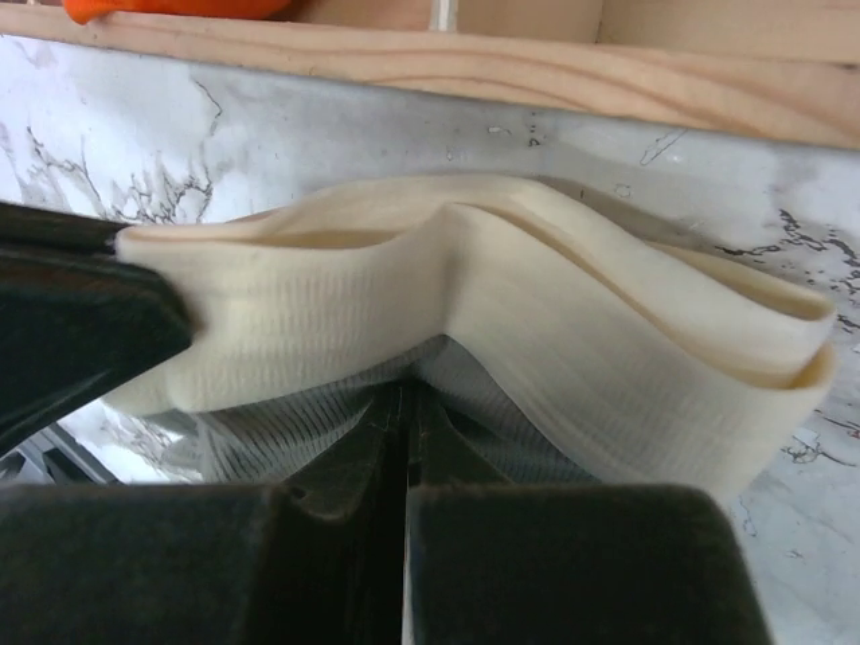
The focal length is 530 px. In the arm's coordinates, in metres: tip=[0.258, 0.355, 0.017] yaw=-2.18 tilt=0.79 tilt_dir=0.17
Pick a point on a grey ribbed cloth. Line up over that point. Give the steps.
Grey ribbed cloth: at (261, 442)
Where the gripper would land: (413, 395)
Offset right in the picture ~ -0.004 m
Offset up in the picture ~ 0.009 m (as if seen from straight overhead; perspective puts the point's pixel below the landing spot)
Picture right, in the arm's axes = (cos(yaw), sin(yaw)) = (cos(-2.18), sin(-2.18)) = (-0.572, -0.820)
Picture up, in the arm's axes = (-sin(yaw), cos(yaw)) = (0.820, -0.572)
Move = offset right * picture right + offset up * picture up = -0.004 * (-0.572, -0.820) + 0.009 * (0.820, -0.572) = (0.010, -0.002) m
Goal = tip + move = (0.258, 0.355) + (0.010, -0.002) = (0.268, 0.353) m
Distance to move = sqrt(0.010**2 + (-0.002)**2) = 0.010 m
Lined up before the move (within 0.02 m)? 0.010 < 0.02, so yes
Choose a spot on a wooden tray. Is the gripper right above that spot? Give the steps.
Wooden tray: at (754, 67)
Where the gripper would land: (413, 395)
Offset right in the picture ~ 0.078 m
Offset up in the picture ~ 0.074 m
Picture right, in the arm's axes = (cos(yaw), sin(yaw)) = (cos(-2.18), sin(-2.18)) = (-0.572, -0.820)
Picture up, in the arm's axes = (-sin(yaw), cos(yaw)) = (0.820, -0.572)
Move = offset right * picture right + offset up * picture up = 0.078 * (-0.572, -0.820) + 0.074 * (0.820, -0.572) = (0.016, -0.106) m
Goal = tip + move = (0.258, 0.355) + (0.016, -0.106) = (0.274, 0.249) m
Distance to move = sqrt(0.016**2 + (-0.106)**2) = 0.107 m
Lined up (within 0.02 m)? 0.107 >= 0.02, so no
